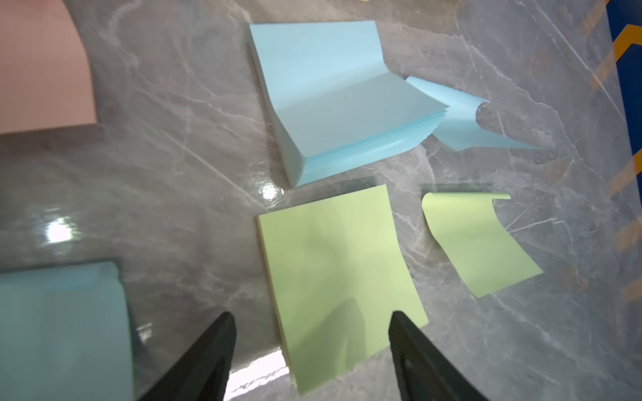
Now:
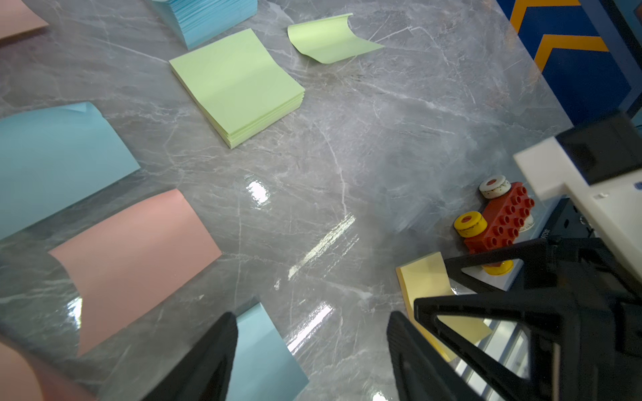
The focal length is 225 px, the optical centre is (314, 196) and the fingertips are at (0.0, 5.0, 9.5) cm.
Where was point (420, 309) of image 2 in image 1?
out of view
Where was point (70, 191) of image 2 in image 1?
out of view
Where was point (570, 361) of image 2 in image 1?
out of view
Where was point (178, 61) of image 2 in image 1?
[271, 217]
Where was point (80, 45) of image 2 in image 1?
[138, 139]
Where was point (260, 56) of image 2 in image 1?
[382, 233]
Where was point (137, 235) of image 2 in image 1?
out of view
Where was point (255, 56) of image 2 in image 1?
[376, 232]
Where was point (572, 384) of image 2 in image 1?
out of view
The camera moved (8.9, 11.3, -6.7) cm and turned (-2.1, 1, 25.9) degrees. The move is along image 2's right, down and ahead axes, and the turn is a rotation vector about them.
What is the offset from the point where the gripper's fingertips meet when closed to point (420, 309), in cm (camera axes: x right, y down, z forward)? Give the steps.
Same point in image 1: out of view, so can't triangulate
Estimated depth ≈ 15.8 cm
Right of the camera ≈ 7.5 cm
Down from the camera ≈ 7.4 cm
Offset = (right, down, depth) - fingertips = (7.5, 7.4, 15.8) - (0.0, 5.0, 9.5) = (7.5, 2.4, 6.3) cm
Would the fingertips close on that exact spot? no
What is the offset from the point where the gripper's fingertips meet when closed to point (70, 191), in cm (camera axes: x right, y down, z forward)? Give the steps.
Same point in image 1: out of view, so can't triangulate
Estimated depth ≈ 13.5 cm
Right of the camera = (x - centre x) · depth / focal length = (70 - 314) · 13.5 / 225 = -14.6 cm
Down from the camera = (y - centre y) · depth / focal length = (191 - 196) · 13.5 / 225 = -0.3 cm
Offset = (right, down, depth) - fingertips = (-14.6, -0.3, 13.5) - (0.0, 5.0, 9.5) = (-14.6, -5.3, 4.0) cm
Would the fingertips close on that exact spot? no
